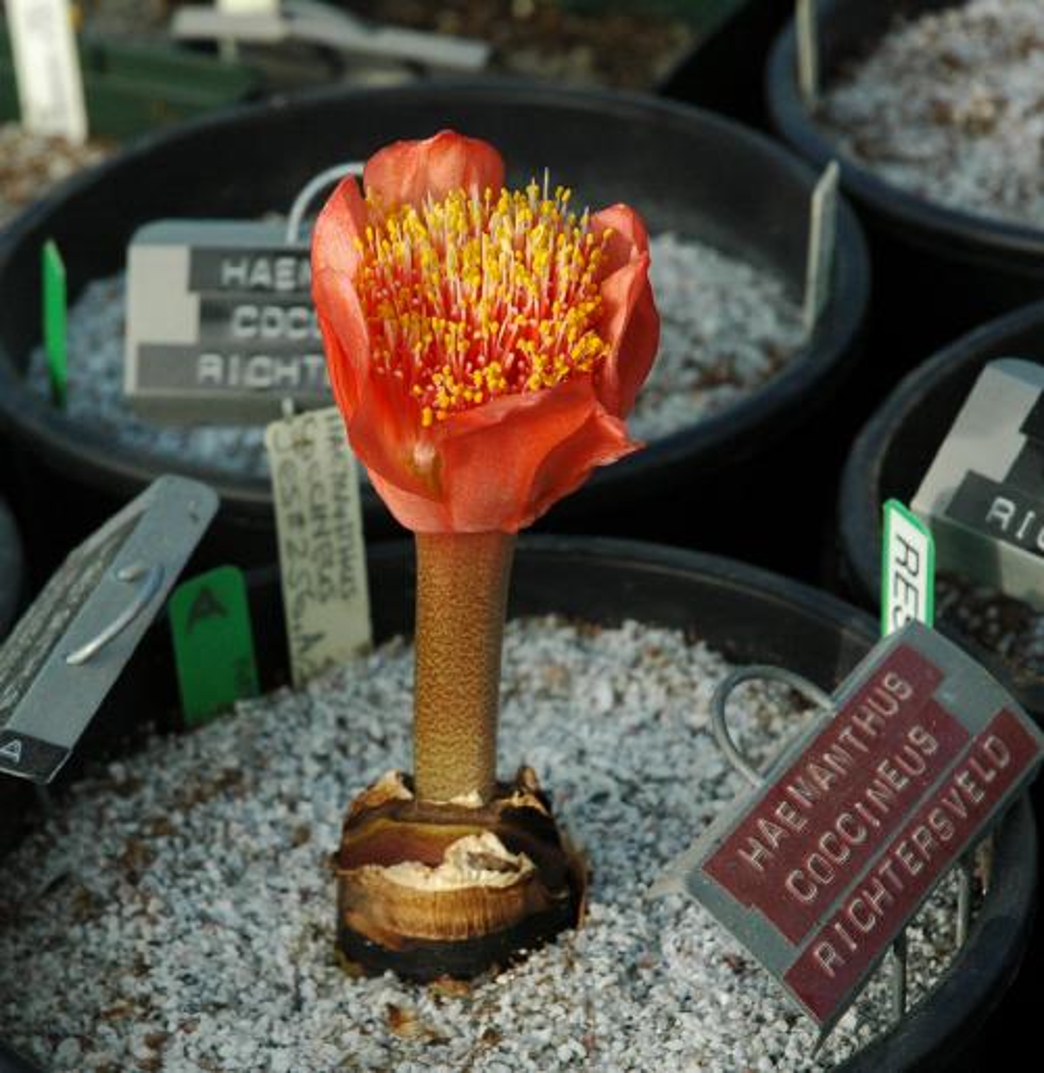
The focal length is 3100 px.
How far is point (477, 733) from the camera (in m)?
0.543
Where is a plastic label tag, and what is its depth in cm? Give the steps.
Pixel: (320, 541)
Opposite edges: (310, 414), (328, 666)
Span in pixels = √((328 - 310)² + (666 - 414)²) = 253 px
Physical span ≈ 5.1 cm
Depth = focal length · physical span / span in pixels = 3100 · 5.1 / 253 = 62.5 cm
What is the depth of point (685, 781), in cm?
60.7
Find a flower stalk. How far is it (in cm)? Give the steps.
Pixel: (468, 464)
Opposite edges: (449, 971), (487, 145)
Span in pixels = √((487 - 449)² + (971 - 145)²) = 827 px
Physical span ≈ 13.5 cm
Depth = focal length · physical span / span in pixels = 3100 · 13.5 / 827 = 50.6 cm
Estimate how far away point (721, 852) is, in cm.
51.1
